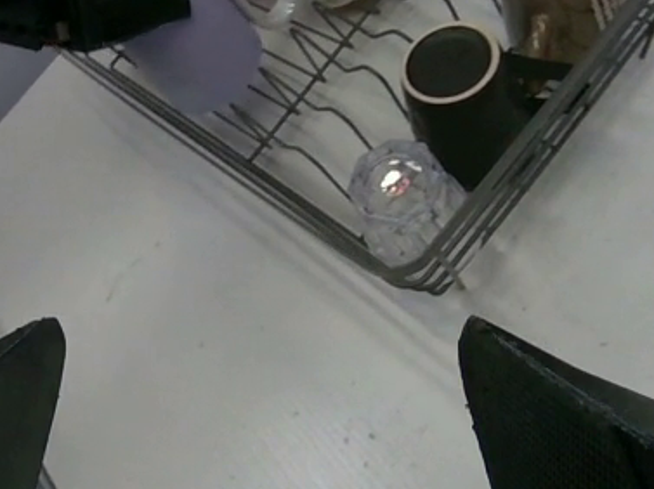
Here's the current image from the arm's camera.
Prompt: Which border of the frame, right or left, lies nearest the black mug?
Response: right

Prompt: The black mug would end up on which side, right or left, if the picture were turned through 360°?
Response: right

